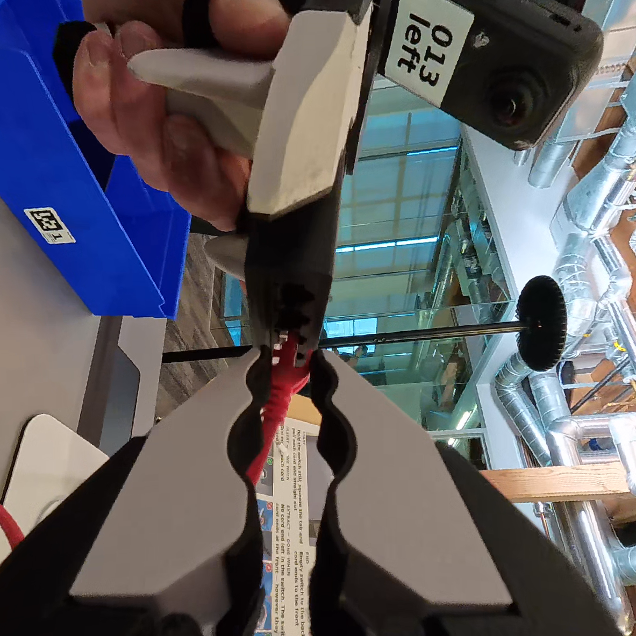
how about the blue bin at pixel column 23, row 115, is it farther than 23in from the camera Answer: No
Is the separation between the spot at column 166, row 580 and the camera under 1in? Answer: No
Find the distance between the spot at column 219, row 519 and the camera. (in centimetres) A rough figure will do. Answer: Around 7cm.
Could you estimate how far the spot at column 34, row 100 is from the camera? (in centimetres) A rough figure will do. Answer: That's 33cm.
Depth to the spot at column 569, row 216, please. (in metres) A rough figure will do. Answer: Close to 3.50m.
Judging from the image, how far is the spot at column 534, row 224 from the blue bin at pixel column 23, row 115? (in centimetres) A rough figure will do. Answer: Close to 404cm.
